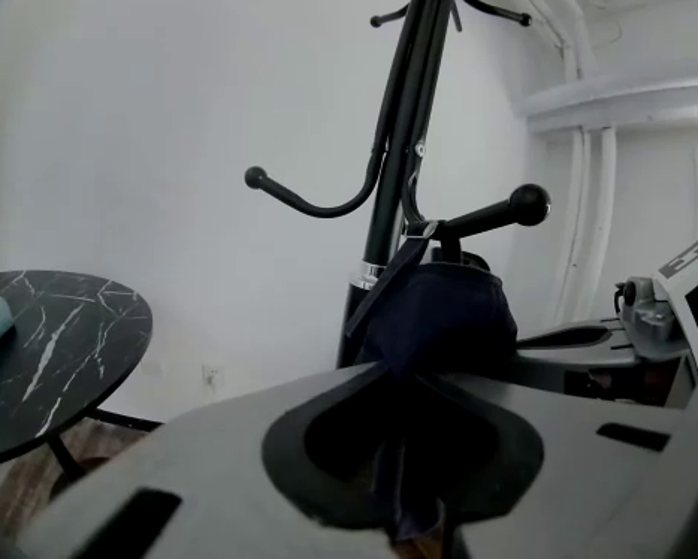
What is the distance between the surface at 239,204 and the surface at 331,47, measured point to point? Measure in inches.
27.7 in
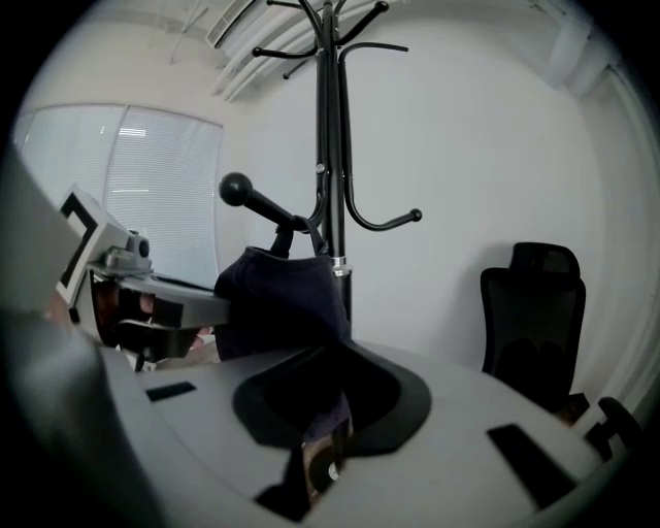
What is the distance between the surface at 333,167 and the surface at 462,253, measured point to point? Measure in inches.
28.7 in
